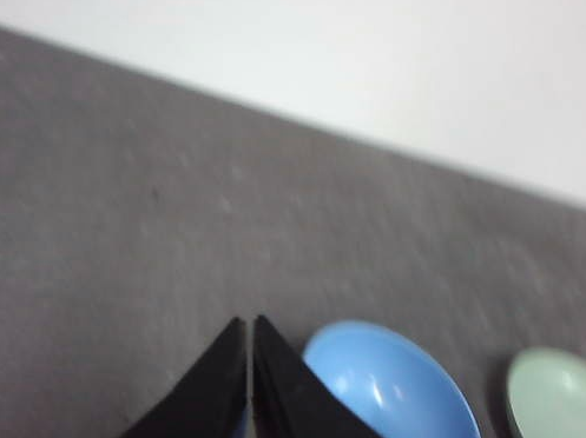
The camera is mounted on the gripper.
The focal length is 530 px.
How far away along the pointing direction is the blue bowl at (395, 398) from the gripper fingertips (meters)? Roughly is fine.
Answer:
0.23 m
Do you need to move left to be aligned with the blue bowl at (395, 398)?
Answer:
No
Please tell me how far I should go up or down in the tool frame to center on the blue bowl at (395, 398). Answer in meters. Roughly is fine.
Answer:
0.22 m down
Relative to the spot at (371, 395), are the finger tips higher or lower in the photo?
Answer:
Higher
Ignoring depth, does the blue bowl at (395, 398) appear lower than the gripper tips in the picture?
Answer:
Yes
